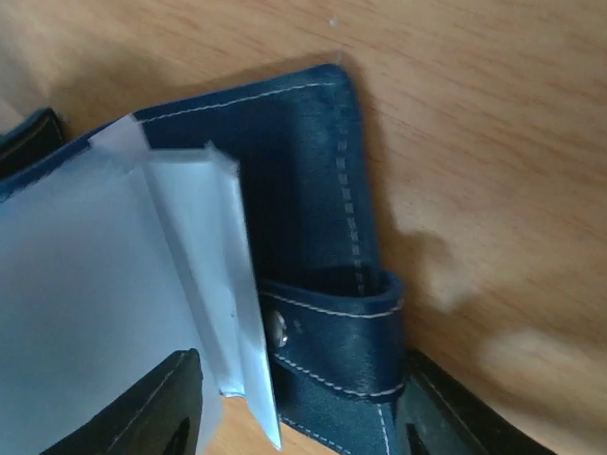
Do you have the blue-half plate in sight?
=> Nope.
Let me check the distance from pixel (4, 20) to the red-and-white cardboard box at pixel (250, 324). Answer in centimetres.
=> I can't spot any red-and-white cardboard box.
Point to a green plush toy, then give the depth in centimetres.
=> I can't tell, because I don't see any green plush toy.
Does this frame include the wallet?
=> Yep.
From this vantage point, how far off is pixel (383, 137) (centimetres)?
=> Depth: 7.4 centimetres.
